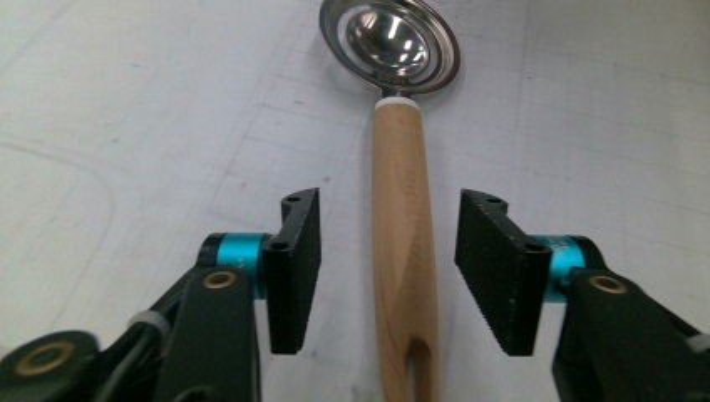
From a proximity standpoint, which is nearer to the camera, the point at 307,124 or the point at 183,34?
the point at 307,124

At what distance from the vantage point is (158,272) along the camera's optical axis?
0.137 meters

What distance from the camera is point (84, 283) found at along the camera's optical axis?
0.134m

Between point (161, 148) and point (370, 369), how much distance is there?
0.419 ft

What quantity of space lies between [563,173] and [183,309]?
0.518 feet

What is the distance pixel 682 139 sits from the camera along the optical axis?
0.551ft

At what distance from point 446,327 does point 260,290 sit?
0.078 metres

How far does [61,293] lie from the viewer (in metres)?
0.133

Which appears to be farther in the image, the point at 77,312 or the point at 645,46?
the point at 645,46

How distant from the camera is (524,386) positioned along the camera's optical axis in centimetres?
12.2

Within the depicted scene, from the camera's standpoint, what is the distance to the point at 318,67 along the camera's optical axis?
0.601 feet

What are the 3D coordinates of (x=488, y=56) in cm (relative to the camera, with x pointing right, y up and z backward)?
(6.9, 7.6, -18.9)

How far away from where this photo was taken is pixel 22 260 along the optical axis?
5.44 inches

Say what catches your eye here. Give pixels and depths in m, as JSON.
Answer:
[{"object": "handle", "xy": [402, 191], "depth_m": 0.132}, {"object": "bowl", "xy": [389, 41], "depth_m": 0.186}]

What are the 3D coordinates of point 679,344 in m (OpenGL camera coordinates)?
(0.048, -0.021, -0.054)

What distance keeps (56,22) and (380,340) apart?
0.235 meters

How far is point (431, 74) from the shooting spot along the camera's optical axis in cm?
17.8

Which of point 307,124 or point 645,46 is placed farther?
point 645,46
